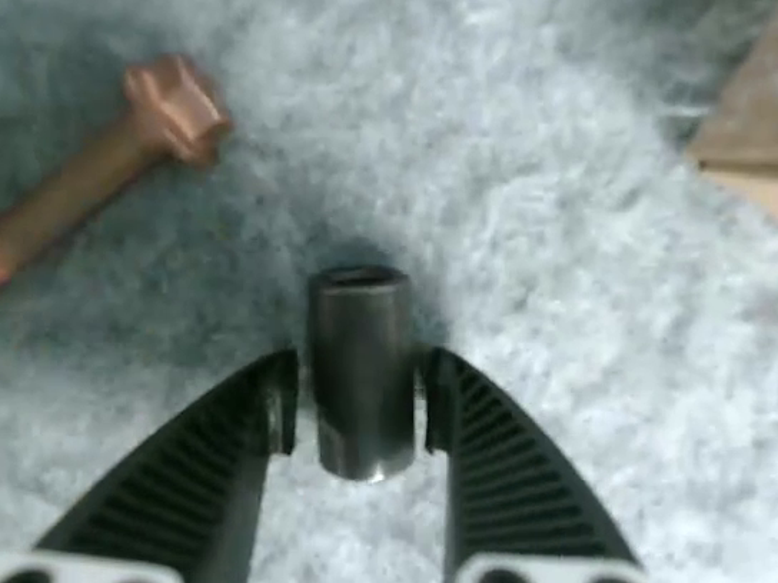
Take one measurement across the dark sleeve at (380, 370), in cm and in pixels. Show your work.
Real size ≈ 1.8 cm
Edge pixels: (311, 379), (419, 366)
Apparent size = √((419 - 311)² + (379 - 366)²) = 109 px
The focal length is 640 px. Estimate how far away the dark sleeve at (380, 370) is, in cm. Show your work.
Distance from the camera = focal length × real size / apparent size = 640 × 1.8 / 109 = 10.6 cm
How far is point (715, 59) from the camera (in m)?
0.109
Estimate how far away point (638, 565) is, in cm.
7.6
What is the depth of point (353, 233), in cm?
11.2
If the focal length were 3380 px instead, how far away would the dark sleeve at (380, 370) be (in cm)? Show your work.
Distance from the camera = focal length × real size / apparent size = 3380 × 1.8 / 109 = 55.8 cm
